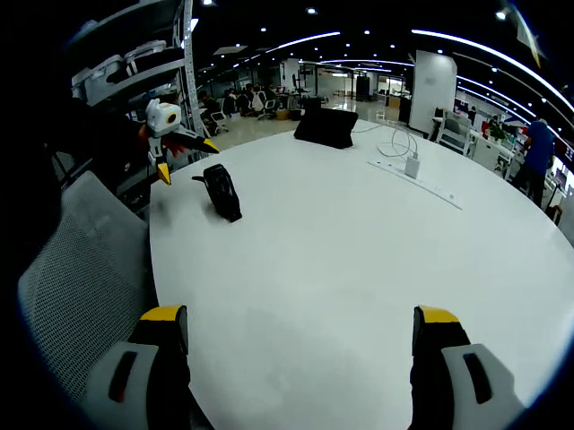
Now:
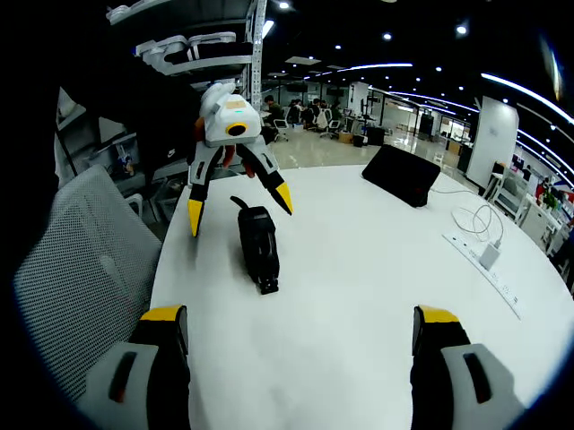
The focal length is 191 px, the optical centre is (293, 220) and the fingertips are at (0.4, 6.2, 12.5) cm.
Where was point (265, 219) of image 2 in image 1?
[220, 169]
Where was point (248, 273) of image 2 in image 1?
[218, 212]
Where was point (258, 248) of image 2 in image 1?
[221, 186]
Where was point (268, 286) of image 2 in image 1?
[234, 215]
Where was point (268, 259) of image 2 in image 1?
[230, 196]
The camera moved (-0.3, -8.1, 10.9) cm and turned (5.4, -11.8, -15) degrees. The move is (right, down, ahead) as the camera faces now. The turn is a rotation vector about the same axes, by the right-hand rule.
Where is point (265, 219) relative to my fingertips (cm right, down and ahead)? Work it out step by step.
Same point in image 1: (220, 169)
Lens distortion: too large to triangulate
Depth by eye ≈ 23.4 cm
Right of the camera ≈ -3.6 cm
Down from the camera ≈ -0.2 cm
Offset = (right, down, depth) - fingertips = (-3.6, -0.2, 23.4) - (0.4, 6.2, 12.5) = (-4.0, -6.4, 10.9) cm
Is that point where the fingertips would close? no
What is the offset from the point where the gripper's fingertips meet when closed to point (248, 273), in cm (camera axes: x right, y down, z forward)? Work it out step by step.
Same point in image 1: (218, 212)
Lens distortion: too large to triangulate
Depth by eye ≈ 24.8 cm
Right of the camera ≈ -6.1 cm
Down from the camera ≈ 7.3 cm
Offset = (right, down, depth) - fingertips = (-6.1, 7.3, 24.8) - (0.4, 6.2, 12.5) = (-6.5, 1.1, 12.3) cm
Is that point where the fingertips would close? no
